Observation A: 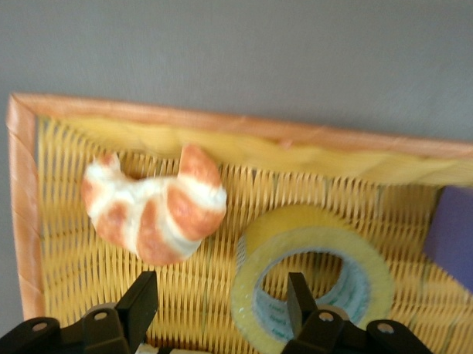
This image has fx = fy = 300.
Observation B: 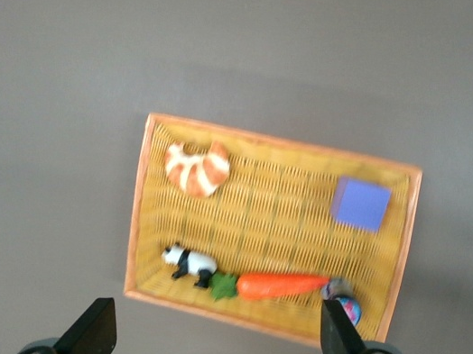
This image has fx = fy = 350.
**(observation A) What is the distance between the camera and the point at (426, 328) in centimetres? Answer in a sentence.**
The camera is separated from the point at (426, 328) by 26.1 centimetres.

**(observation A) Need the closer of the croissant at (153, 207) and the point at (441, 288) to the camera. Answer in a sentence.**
Of the croissant at (153, 207) and the point at (441, 288), the one in front from the camera's view is the croissant at (153, 207).

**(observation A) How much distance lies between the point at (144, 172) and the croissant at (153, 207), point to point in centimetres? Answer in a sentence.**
The croissant at (153, 207) lies at a distance from the point at (144, 172) of about 4.5 centimetres.

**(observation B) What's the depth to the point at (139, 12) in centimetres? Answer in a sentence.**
The camera sees the point at (139, 12) at a depth of 57.1 centimetres.

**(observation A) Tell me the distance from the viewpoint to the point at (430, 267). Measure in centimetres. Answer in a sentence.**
The distance from the camera to the point at (430, 267) is 25.0 centimetres.

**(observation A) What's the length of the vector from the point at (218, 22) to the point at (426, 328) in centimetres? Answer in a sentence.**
The Euclidean distance from the point at (218, 22) to the point at (426, 328) measures 31.1 centimetres.

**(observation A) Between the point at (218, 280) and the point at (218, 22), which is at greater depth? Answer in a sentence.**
Of the point at (218, 280) and the point at (218, 22), the one sitting further away is the point at (218, 280).

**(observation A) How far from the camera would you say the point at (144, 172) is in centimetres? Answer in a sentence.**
Judging by eye, the point at (144, 172) is 23.6 centimetres from the camera.

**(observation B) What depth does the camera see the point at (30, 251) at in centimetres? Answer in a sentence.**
The depth of the point at (30, 251) is 62.4 centimetres.

